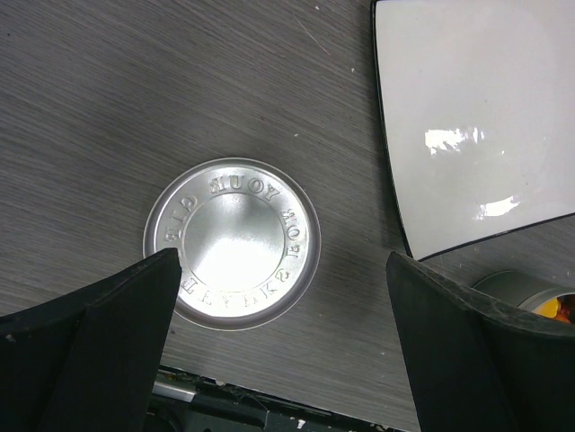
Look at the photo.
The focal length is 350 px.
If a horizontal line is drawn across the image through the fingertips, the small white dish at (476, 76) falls above it.
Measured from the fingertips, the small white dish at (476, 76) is 270 mm away.
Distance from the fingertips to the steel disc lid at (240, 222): 142 mm.
